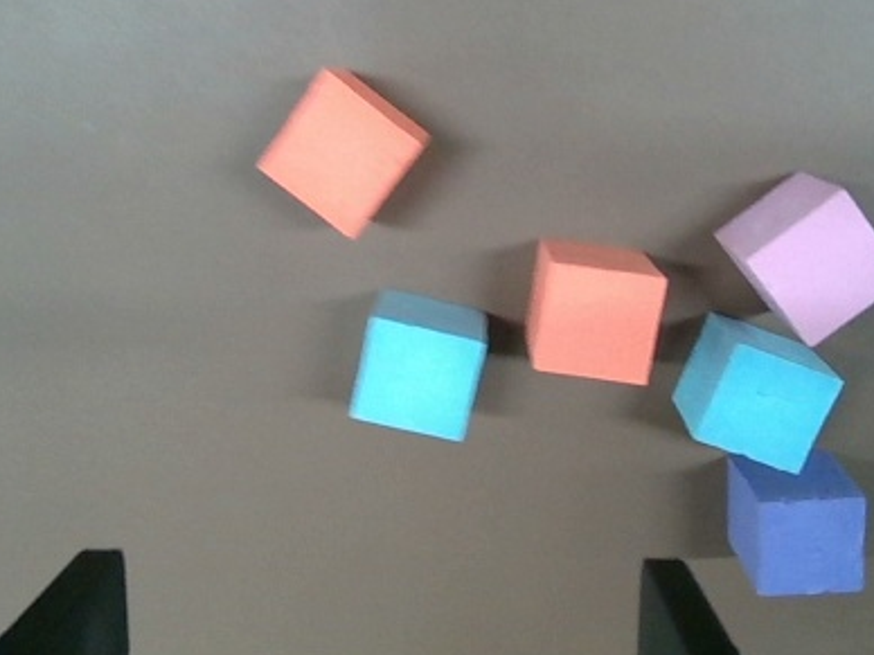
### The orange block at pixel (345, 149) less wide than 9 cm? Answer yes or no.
Yes.

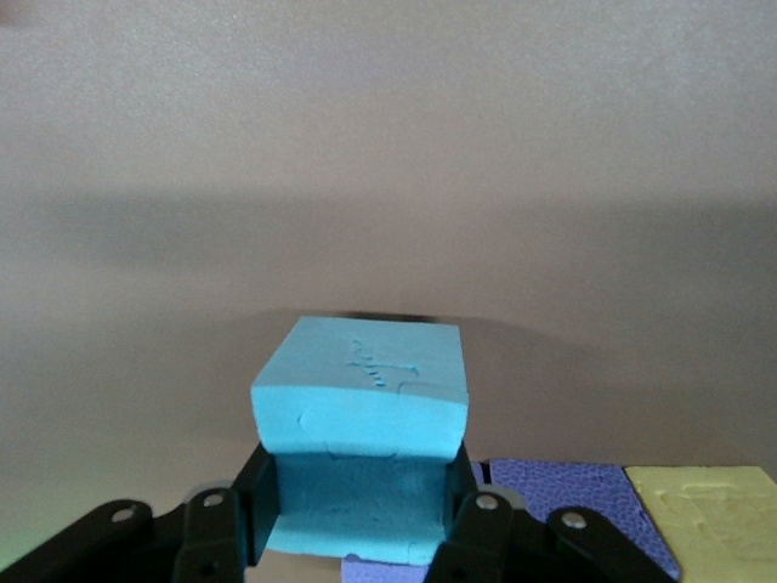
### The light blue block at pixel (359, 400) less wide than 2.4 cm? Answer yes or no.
No.

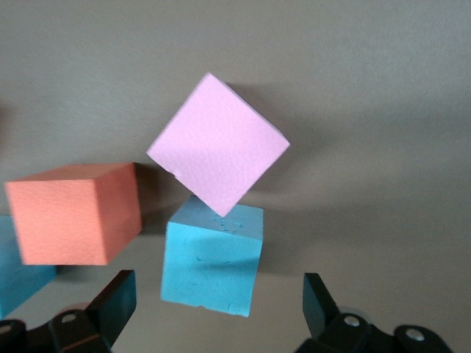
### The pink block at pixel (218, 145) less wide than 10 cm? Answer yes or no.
Yes.

